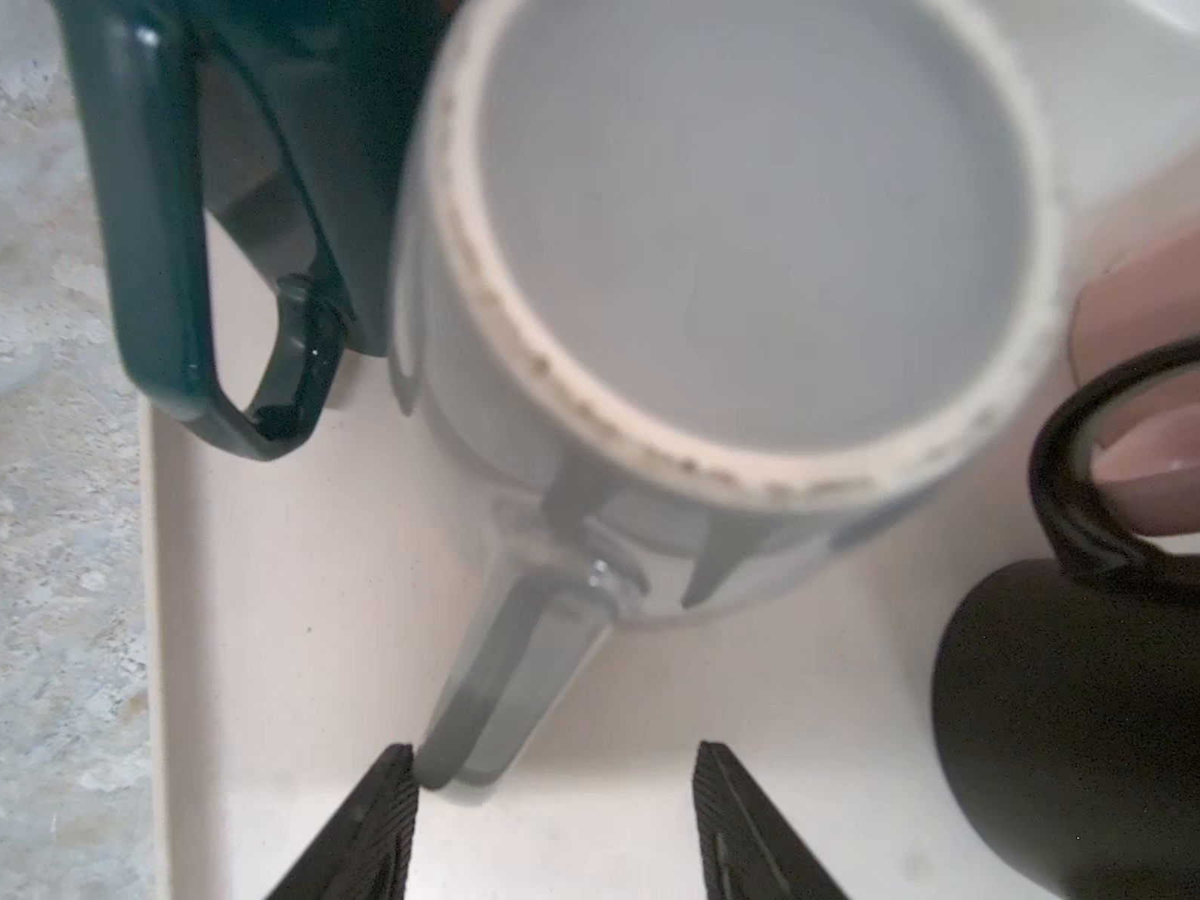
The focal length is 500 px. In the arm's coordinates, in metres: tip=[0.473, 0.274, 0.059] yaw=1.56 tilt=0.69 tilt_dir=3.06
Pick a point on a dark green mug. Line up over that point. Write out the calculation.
Dark green mug: at (293, 118)
Where the gripper would land: (549, 715)
Gap right in the image ≈ -0.042 m
Gap up in the image ≈ 0.091 m
Image right, in the arm's axes = (cos(yaw), sin(yaw)) = (cos(1.56), sin(1.56)) = (0.011, 1.000)
Image up, in the arm's axes = (-sin(yaw), cos(yaw)) = (-1.000, 0.011)
Move = gap right × image right + gap up × image up = -0.042 × (0.011, 1.000) + 0.091 × (-1.000, 0.011) = (-0.091, -0.041) m
Goal = tip + move = (0.473, 0.274) + (-0.091, -0.041) = (0.382, 0.233) m
Length of the move = √((-0.091)² + (-0.041)²) = 0.100 m
Lined up before the move (within 0.02 m)? 0.100 ≥ 0.02, so no
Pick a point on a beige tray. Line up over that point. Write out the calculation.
Beige tray: at (293, 624)
Where the gripper would land: (549, 715)
Gap right in the image ≈ -0.069 m
Gap up in the image ≈ 0.021 m
Image right, in the arm's axes = (cos(yaw), sin(yaw)) = (cos(1.56), sin(1.56)) = (0.011, 1.000)
Image up, in the arm's axes = (-sin(yaw), cos(yaw)) = (-1.000, 0.011)
Move = gap right × image right + gap up × image up = -0.069 × (0.011, 1.000) + 0.021 × (-1.000, 0.011) = (-0.022, -0.069) m
Goal = tip + move = (0.473, 0.274) + (-0.022, -0.069) = (0.451, 0.205) m
Length of the move = √((-0.022)² + (-0.069)²) = 0.072 m
Lined up before the move (within 0.02 m)? 0.072 ≥ 0.02, so no
